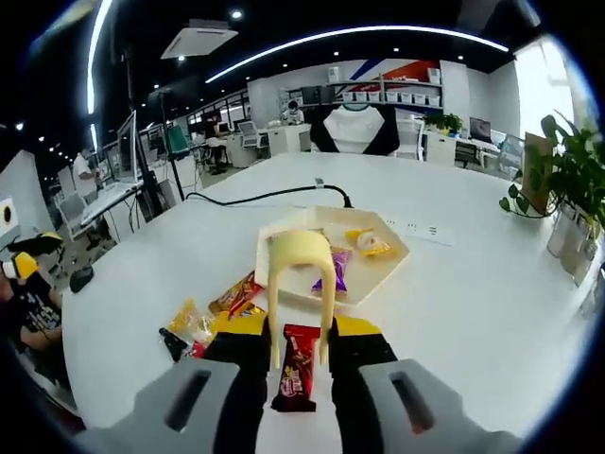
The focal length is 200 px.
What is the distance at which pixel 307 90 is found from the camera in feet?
10.238

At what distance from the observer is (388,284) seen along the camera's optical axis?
227 millimetres

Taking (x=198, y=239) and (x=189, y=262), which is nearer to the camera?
(x=189, y=262)

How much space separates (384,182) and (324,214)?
0.281 m

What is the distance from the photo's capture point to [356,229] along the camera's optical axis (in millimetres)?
321

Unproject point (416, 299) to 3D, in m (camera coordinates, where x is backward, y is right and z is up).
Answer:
(-0.198, 0.140, -0.089)

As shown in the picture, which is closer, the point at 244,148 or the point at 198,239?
the point at 198,239

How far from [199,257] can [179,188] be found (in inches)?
66.51

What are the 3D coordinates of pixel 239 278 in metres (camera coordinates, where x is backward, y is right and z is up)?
(-0.268, -0.086, -0.075)

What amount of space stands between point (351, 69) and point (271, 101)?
7.889ft

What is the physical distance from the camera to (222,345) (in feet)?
0.219

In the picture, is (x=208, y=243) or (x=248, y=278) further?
(x=208, y=243)

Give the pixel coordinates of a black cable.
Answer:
(255, 197)

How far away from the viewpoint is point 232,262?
30.1 centimetres

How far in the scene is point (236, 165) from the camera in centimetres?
399.1

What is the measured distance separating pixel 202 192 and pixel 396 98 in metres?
4.567

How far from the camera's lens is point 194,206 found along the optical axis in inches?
21.02

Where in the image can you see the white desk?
[492, 312]

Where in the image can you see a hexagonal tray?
(383, 270)

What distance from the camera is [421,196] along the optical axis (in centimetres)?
42.9
